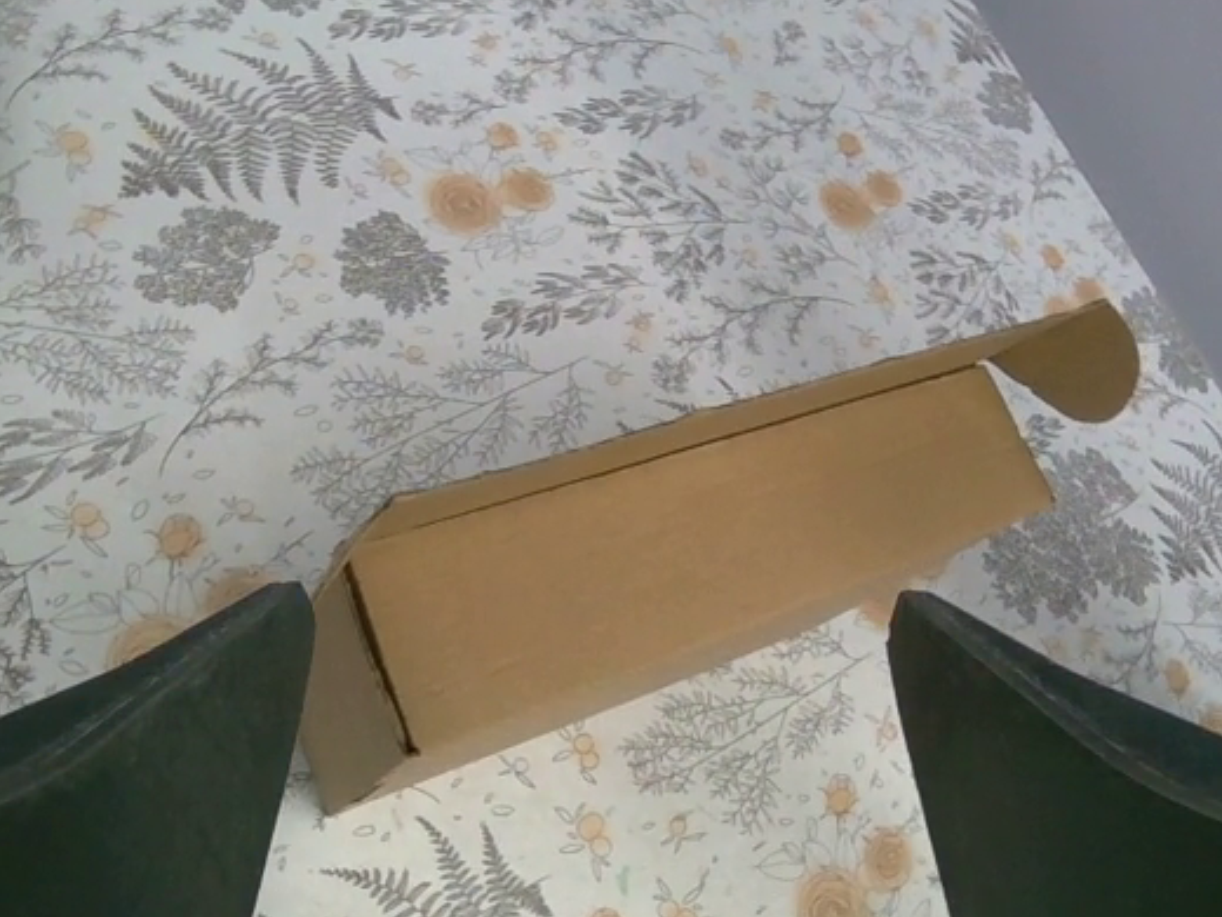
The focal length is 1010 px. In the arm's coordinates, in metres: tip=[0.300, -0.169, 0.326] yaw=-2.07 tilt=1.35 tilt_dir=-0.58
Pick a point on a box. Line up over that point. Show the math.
Box: pixel (562, 581)
Where the gripper would land: (423, 771)
Offset right in the image ~ 0.034 m
Offset up in the image ~ 0.055 m
Image right, in the arm's axes = (cos(yaw), sin(yaw)) = (cos(-2.07), sin(-2.07)) = (-0.479, -0.878)
Image up, in the arm's axes = (-sin(yaw), cos(yaw)) = (0.878, -0.479)
Move = offset right * image right + offset up * image up = 0.034 * (-0.479, -0.878) + 0.055 * (0.878, -0.479) = (0.032, -0.056) m
Goal = tip + move = (0.300, -0.169) + (0.032, -0.056) = (0.332, -0.225) m
Length of the move = sqrt(0.032**2 + (-0.056)**2) = 0.064 m
Lined up already (within 0.02 m)? 0.064 >= 0.02, so no
